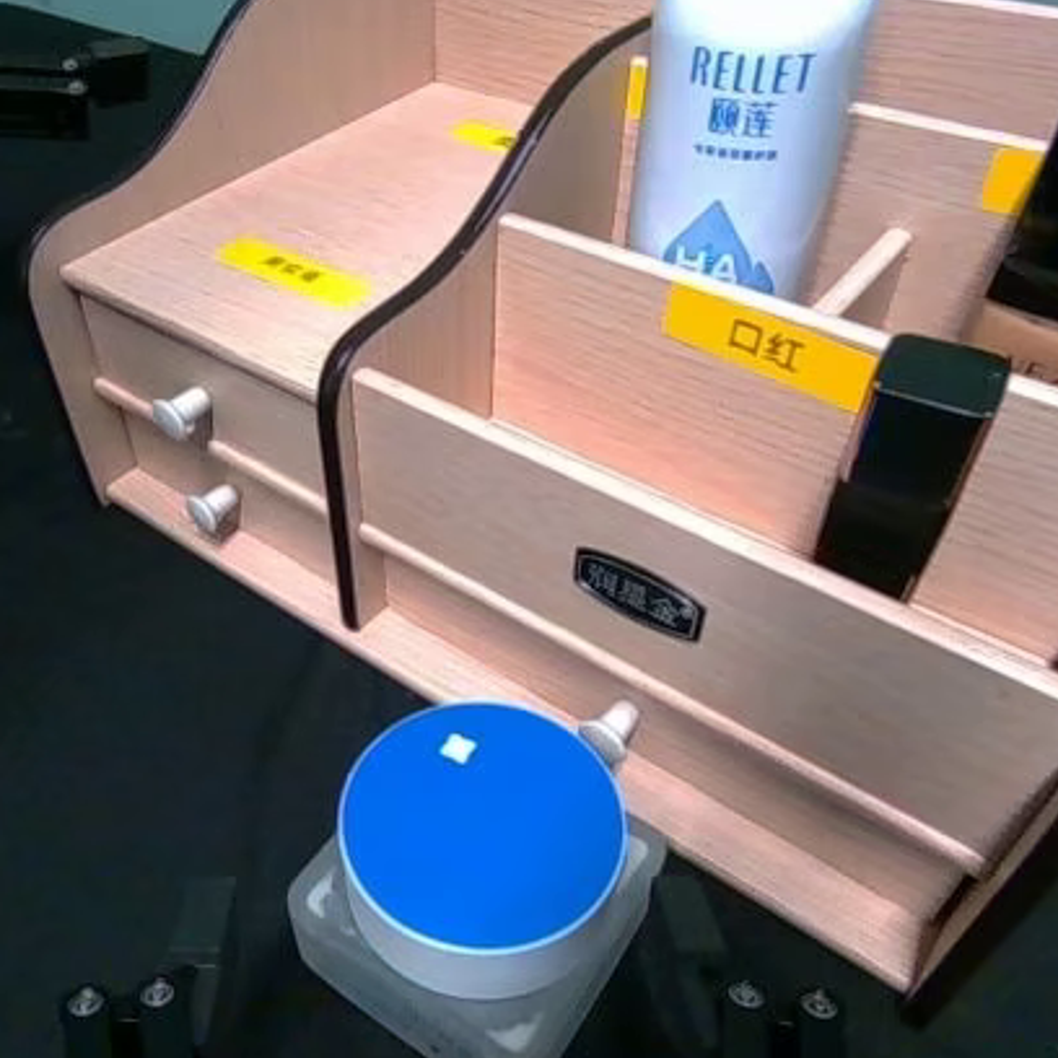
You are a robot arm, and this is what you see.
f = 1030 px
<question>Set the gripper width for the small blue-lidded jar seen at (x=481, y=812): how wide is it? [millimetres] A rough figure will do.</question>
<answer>52 mm</answer>
